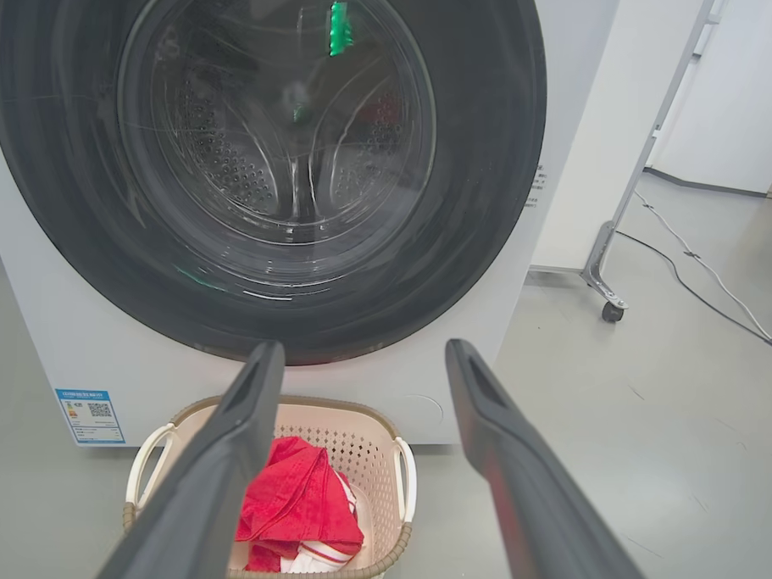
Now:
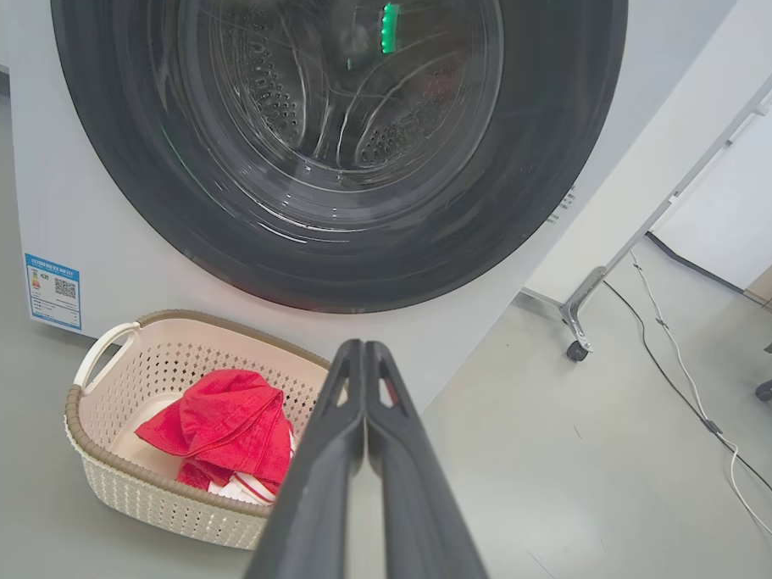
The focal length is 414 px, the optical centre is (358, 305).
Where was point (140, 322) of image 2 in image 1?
[174, 422]
